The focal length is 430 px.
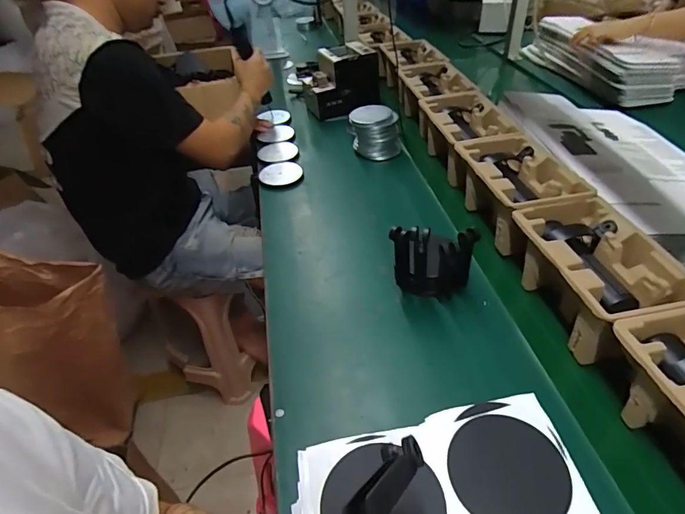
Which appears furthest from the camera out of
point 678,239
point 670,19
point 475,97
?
point 670,19

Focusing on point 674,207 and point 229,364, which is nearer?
point 674,207

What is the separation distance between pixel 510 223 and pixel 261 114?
77.7 centimetres

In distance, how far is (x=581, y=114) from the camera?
87.1 centimetres

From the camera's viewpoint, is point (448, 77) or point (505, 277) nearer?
point (505, 277)

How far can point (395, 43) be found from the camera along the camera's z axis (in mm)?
1315

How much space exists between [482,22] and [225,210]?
1230mm

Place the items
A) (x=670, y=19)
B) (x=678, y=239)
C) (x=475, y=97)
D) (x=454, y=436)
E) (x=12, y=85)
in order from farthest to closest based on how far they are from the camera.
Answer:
(x=12, y=85), (x=670, y=19), (x=475, y=97), (x=678, y=239), (x=454, y=436)

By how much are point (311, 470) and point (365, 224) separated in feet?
1.95

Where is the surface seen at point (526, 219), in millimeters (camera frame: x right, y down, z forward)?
(264, -54, 613)

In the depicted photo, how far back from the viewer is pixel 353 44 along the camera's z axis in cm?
114.8

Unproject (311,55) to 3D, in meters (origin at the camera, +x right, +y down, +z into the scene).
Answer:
(-0.124, -0.817, 1.736)

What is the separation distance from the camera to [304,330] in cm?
63.6

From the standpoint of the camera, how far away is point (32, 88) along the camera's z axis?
3.893 feet

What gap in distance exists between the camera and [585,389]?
1.796 feet

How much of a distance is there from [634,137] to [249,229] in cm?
85.0

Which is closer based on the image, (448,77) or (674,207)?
(674,207)

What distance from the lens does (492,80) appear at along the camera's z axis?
1.78m

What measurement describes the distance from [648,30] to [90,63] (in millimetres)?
1299

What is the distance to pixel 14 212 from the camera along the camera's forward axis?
1.22m

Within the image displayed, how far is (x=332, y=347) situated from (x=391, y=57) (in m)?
0.99

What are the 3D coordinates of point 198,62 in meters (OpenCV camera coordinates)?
(-0.492, -0.664, 1.463)

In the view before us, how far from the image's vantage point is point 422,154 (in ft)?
3.31
